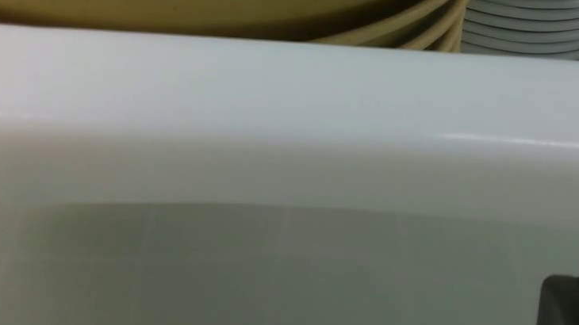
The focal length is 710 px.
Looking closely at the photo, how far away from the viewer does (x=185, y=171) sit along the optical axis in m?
0.12

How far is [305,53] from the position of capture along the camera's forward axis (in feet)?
0.45

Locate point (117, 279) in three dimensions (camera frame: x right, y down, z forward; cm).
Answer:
(-4.1, 2.8, 17.7)

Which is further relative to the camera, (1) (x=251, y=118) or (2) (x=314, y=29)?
(2) (x=314, y=29)

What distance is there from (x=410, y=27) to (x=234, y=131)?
8.5 centimetres

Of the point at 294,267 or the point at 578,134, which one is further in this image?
the point at 294,267

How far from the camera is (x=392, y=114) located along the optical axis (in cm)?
12.7

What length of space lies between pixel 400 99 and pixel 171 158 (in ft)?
0.14

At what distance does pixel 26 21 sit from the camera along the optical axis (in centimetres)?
15.3

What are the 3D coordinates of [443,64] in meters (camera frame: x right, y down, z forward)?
(0.030, -0.019, 0.137)

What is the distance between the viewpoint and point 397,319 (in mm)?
190

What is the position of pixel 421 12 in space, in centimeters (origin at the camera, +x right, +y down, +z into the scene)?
(3.5, -3.9, 18.5)

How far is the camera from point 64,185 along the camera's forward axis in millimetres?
127

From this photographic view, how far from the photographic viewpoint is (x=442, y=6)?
0.20 metres

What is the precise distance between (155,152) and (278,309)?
79 mm

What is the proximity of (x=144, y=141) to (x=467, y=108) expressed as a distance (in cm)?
5.8

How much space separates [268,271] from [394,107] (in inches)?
2.43

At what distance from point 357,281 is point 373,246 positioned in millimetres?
16

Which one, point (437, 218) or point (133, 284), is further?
point (133, 284)

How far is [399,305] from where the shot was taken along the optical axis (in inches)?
7.24

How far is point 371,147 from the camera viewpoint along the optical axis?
123 mm
